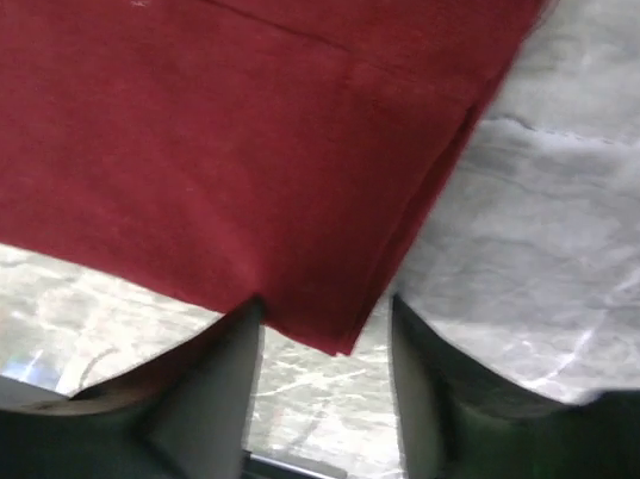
Would you say the spot at pixel column 273, row 324 sits under 4 in away from the camera? -> No.
Checking: how far is the spot at pixel column 449, row 415 from my camera right now? Measure in inches. -> 2.6 in.
Next, the distance between the spot at pixel column 7, row 473 and the spot at pixel column 336, row 325. Measure in inches. -> 4.4 in.
Distance of the spot at pixel column 440, row 8 from the lens? Measure in inches. -> 3.0 in.
